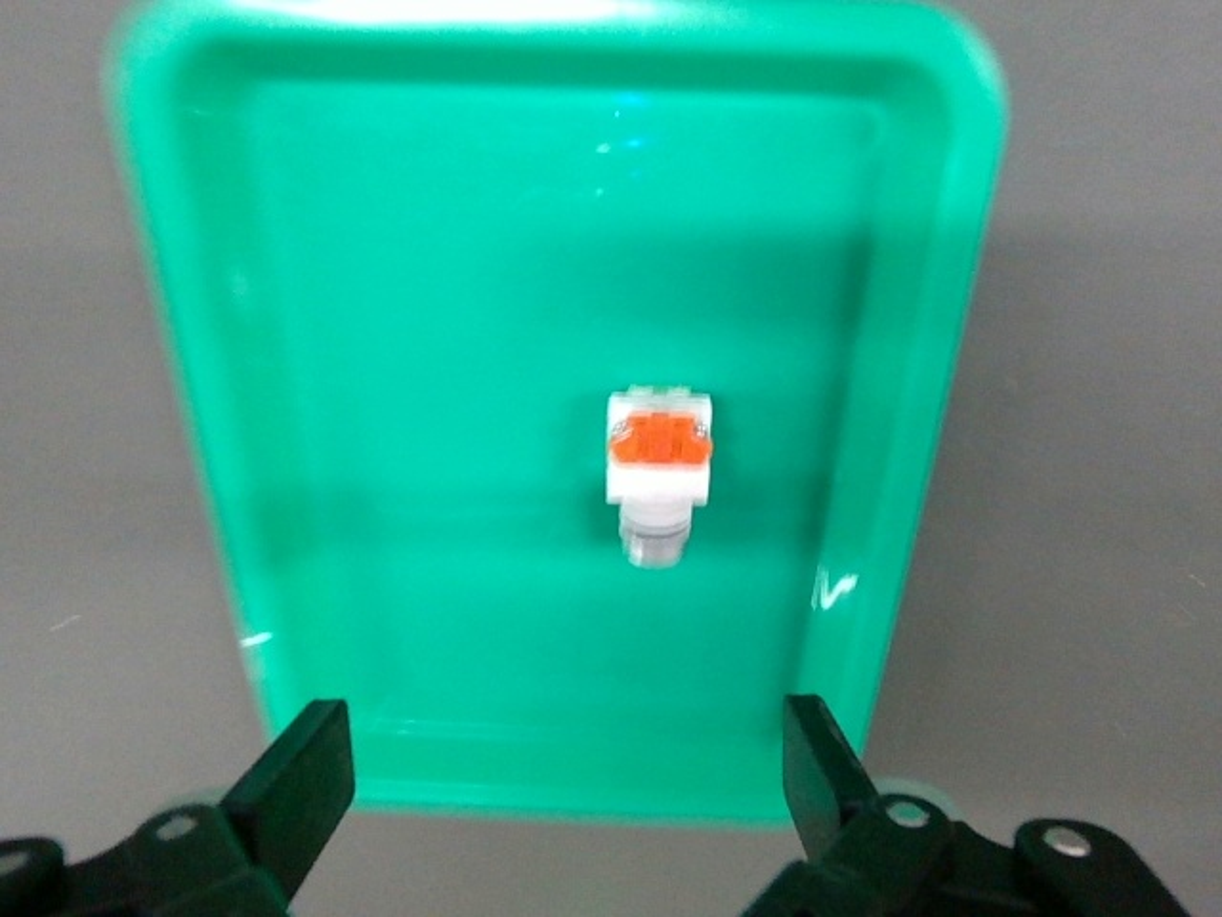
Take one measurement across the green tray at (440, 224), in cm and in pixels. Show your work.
True size ≈ 26.3 cm
Edge pixels: (188, 410), (942, 410)
Apparent size = 942 − 188 = 754 px
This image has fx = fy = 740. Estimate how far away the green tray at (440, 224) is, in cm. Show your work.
Depth = focal length × true size ÷ apparent size = 740 × 26.3 ÷ 754 = 25.8 cm
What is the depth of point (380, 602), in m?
0.330
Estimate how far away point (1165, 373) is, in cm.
27.1
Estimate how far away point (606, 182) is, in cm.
24.9
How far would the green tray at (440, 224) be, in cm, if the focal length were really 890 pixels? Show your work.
Depth = focal length × true size ÷ apparent size = 890 × 26.3 ÷ 754 = 31.0 cm
